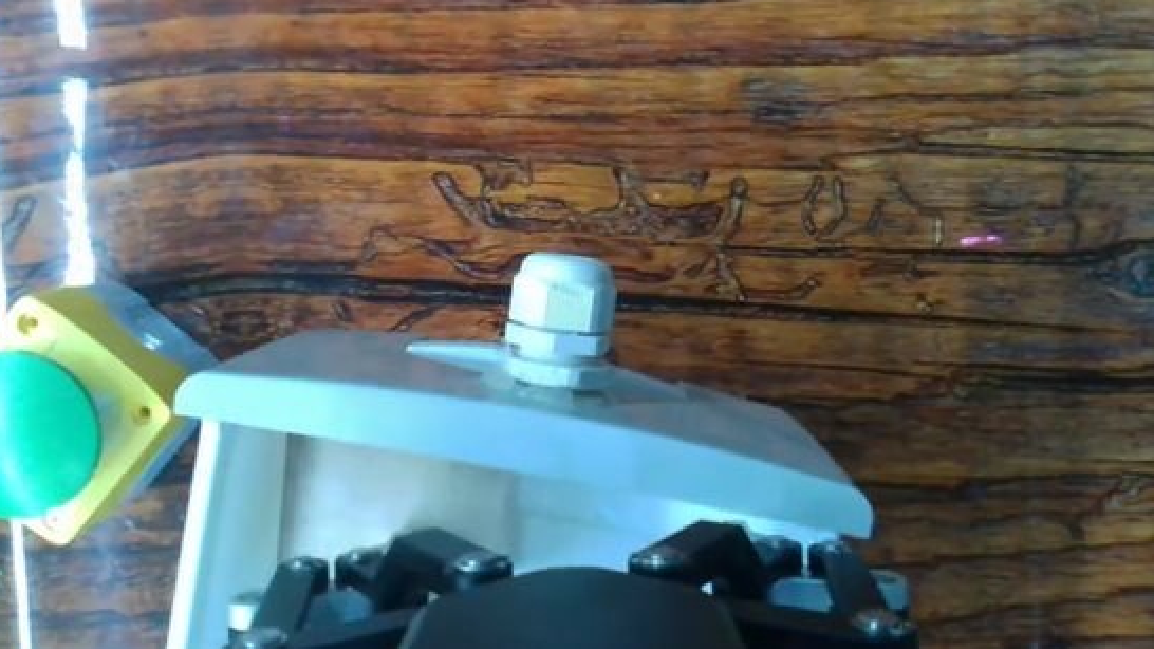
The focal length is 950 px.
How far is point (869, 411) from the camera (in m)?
0.413
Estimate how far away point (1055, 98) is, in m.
0.401
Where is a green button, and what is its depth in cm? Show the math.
Location: (15, 440)
Edge pixels: (14, 354), (14, 516)
Size in the image = 516 - 354 = 162 px
Physical size ≈ 5.7 cm
Depth = focal length × physical size / size in the image = 950 × 5.7 / 162 = 33.4 cm
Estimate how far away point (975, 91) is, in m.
0.402
